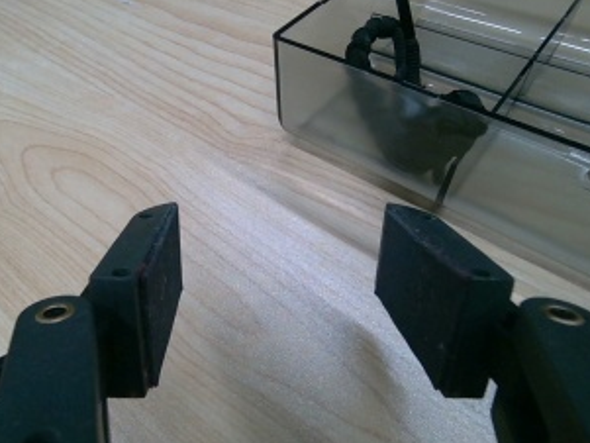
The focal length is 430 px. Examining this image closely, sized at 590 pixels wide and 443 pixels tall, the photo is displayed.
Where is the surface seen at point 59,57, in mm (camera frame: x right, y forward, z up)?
(-120, 205, 84)

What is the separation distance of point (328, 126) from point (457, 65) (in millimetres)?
86

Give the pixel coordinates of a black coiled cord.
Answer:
[408, 95]

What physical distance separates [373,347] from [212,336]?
4.4 cm

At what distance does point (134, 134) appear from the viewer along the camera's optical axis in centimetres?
16.8

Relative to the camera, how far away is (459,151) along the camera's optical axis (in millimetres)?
118

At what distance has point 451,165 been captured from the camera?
12.4 centimetres

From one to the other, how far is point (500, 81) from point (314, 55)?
10.3 centimetres

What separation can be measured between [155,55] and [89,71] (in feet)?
0.11

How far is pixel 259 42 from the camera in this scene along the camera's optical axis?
20.9 centimetres

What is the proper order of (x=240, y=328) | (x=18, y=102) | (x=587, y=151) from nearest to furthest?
1. (x=587, y=151)
2. (x=240, y=328)
3. (x=18, y=102)

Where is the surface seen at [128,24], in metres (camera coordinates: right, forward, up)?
(-0.091, 0.223, 0.108)

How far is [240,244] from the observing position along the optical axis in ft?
0.45

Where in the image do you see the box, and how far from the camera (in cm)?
(481, 134), 11.0 cm

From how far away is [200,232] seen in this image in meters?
0.14

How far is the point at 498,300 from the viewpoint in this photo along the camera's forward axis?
0.07 m

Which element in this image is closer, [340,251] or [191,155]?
[340,251]

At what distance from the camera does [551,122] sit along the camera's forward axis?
6.70 inches

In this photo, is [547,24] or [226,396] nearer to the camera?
[226,396]
